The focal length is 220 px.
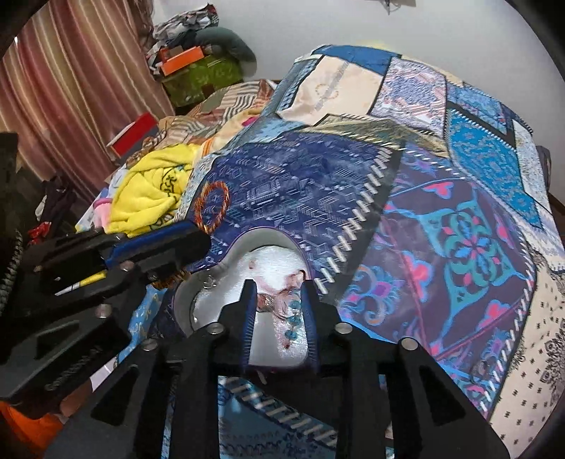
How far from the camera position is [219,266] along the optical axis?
0.501 feet

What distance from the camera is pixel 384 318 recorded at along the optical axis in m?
0.136

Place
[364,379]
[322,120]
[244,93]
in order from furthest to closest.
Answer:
[244,93] > [322,120] > [364,379]

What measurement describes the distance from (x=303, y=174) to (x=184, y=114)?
1656 millimetres

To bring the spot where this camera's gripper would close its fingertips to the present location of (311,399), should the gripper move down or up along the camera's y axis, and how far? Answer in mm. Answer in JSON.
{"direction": "down", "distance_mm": 76}

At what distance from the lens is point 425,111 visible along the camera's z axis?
0.337m

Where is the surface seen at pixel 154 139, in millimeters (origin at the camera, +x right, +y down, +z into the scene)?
(-476, -370, 713)

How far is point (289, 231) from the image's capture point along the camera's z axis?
0.184 metres

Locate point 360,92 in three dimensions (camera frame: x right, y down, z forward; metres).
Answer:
(0.193, -0.321, 0.394)

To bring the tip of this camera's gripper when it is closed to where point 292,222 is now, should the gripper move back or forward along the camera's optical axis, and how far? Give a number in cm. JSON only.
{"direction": "forward", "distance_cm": 5.9}

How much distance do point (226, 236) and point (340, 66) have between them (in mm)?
513

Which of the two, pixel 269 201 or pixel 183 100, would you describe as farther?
pixel 183 100

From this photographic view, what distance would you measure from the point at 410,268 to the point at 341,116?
340 mm

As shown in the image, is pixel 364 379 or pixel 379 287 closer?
pixel 364 379

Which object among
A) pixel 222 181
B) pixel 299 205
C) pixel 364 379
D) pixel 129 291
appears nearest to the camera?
pixel 364 379

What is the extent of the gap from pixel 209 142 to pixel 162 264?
391mm

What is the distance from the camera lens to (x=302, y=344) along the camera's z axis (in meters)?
0.113

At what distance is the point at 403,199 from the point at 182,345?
190 mm

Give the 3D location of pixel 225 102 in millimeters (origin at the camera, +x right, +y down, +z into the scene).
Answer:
(-222, -583, 832)

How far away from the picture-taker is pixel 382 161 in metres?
0.186

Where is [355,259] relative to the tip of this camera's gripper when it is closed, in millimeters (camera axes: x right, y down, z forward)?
(61, -16, 32)

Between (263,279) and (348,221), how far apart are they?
8.6cm

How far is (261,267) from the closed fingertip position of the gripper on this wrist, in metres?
0.027

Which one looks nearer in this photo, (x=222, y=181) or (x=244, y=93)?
(x=222, y=181)

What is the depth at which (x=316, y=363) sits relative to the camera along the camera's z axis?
6.8cm

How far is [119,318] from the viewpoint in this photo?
0.060 m

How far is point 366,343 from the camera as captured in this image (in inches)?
2.64
